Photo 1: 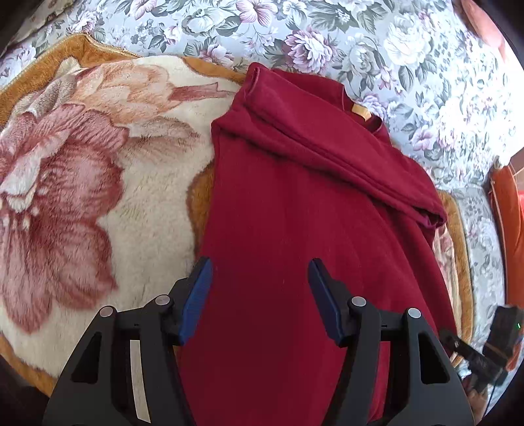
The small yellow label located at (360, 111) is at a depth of 0.282 m.
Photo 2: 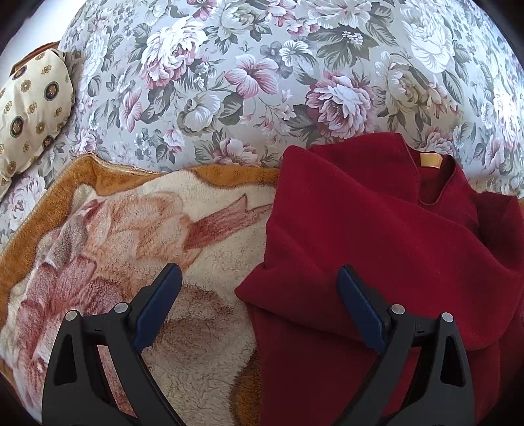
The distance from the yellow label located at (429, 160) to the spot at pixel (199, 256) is 0.282 m.
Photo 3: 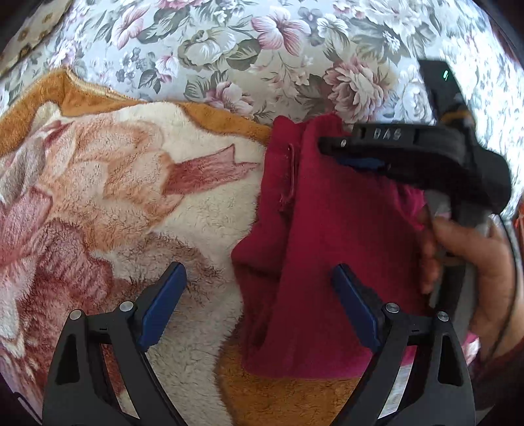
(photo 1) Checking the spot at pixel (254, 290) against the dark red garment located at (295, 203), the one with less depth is the spot at pixel (254, 290).
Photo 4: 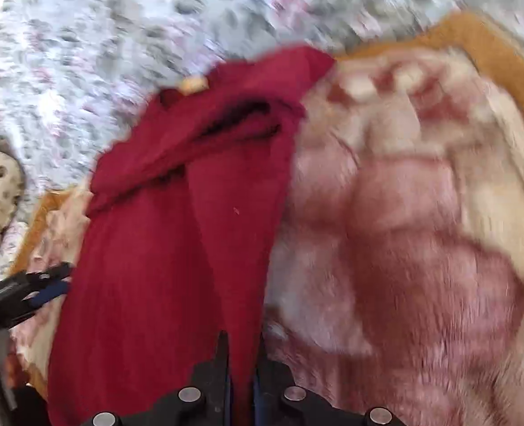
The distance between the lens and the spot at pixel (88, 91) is 0.430 m.
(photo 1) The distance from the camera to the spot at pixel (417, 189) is 0.221 m.
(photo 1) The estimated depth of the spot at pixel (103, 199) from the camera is 0.120 m.
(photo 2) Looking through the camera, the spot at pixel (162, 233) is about 0.184 m away.
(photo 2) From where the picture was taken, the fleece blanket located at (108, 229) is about 0.195 m away.
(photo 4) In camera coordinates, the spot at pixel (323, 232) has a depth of 0.169 m.
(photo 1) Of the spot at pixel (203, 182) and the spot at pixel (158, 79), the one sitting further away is the spot at pixel (158, 79).
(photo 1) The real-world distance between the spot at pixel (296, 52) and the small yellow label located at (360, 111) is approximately 0.146 m.
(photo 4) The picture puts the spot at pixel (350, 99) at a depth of 0.231 m.
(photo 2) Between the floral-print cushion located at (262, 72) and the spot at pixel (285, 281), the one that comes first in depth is the spot at pixel (285, 281).
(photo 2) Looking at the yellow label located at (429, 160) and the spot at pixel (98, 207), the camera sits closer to the yellow label located at (429, 160).
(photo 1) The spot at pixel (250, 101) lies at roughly 0.184 m from the camera.
